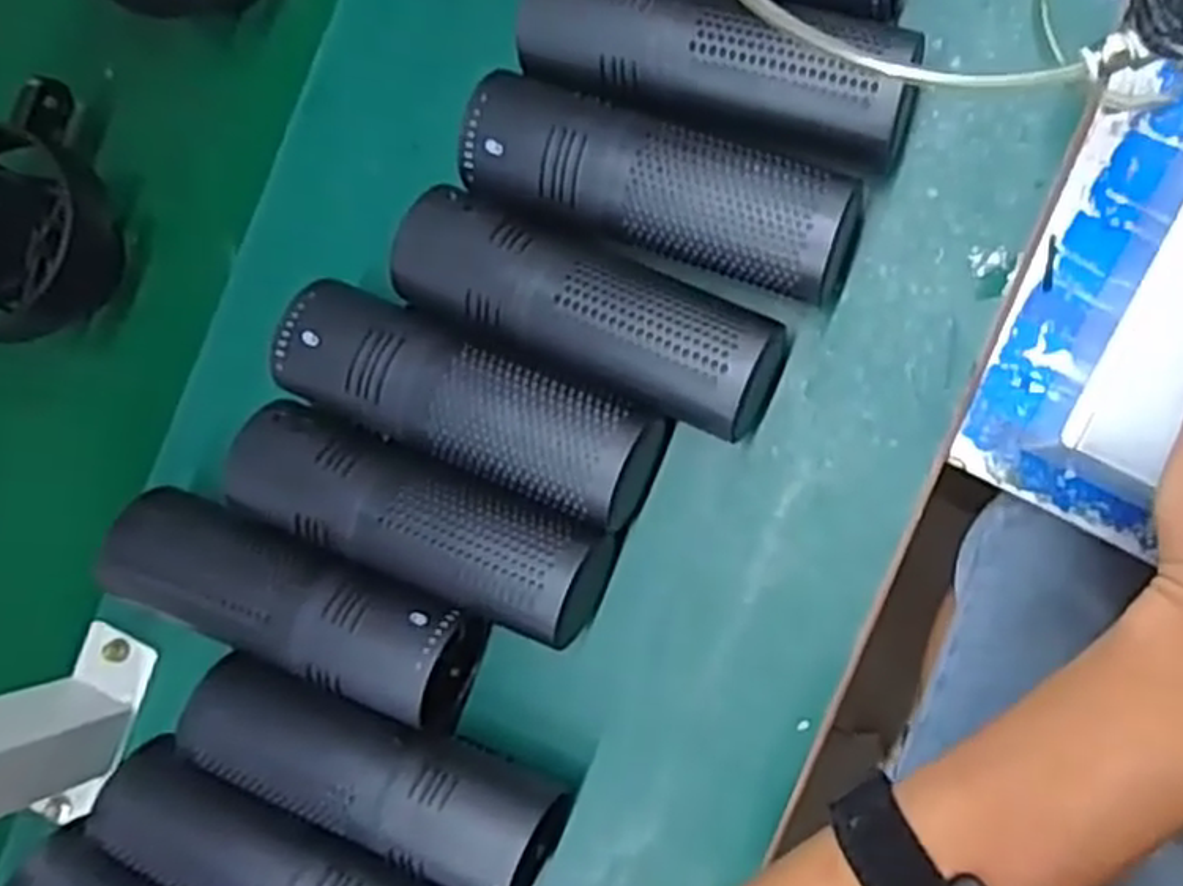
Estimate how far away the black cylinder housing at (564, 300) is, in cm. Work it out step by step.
Endpoints: (398, 230), (774, 390)
Actual size ≈ 17.6 cm
Size in pixels = √((774 - 398)² + (390 - 230)²) = 409 px
Focal length ≈ 1030 px
Depth = focal length × actual size / size in pixels = 1030 × 17.6 / 409 = 44.3 cm
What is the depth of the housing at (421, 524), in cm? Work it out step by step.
Endpoints: (234, 441), (602, 598)
Actual size ≈ 17.7 cm
Size in pixels = √((602 - 234)² + (598 - 441)²) = 400 px
Depth = focal length × actual size / size in pixels = 1030 × 17.7 / 400 = 45.6 cm
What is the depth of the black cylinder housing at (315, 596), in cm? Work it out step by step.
Endpoints: (110, 527), (470, 687)
Actual size ≈ 17.6 cm
Size in pixels = √((470 - 110)² + (687 - 527)²) = 394 px
Depth = focal length × actual size / size in pixels = 1030 × 17.6 / 394 = 46.0 cm
